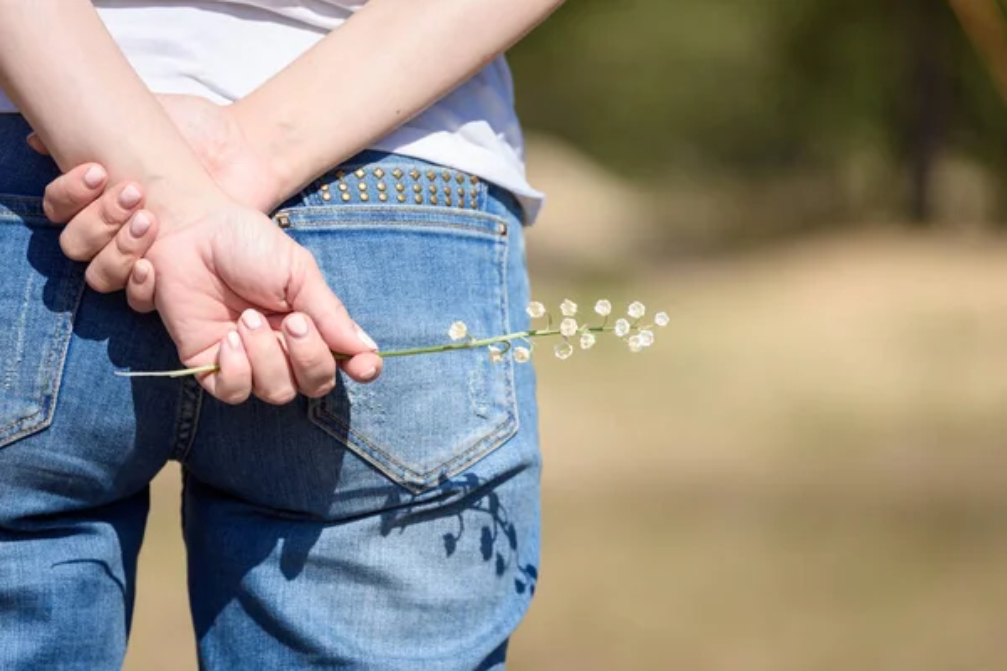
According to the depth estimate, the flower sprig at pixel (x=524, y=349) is 103.2 centimetres from the camera.
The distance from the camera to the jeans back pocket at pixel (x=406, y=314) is 100.6 centimetres.
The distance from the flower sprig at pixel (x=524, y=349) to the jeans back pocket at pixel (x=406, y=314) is 6.8 centimetres.
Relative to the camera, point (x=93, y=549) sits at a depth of 102.7 centimetres.
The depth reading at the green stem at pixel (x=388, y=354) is 99.1 centimetres.
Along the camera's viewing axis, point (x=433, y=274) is 101.7 centimetres out.
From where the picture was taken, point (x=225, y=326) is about 95.7 centimetres away.
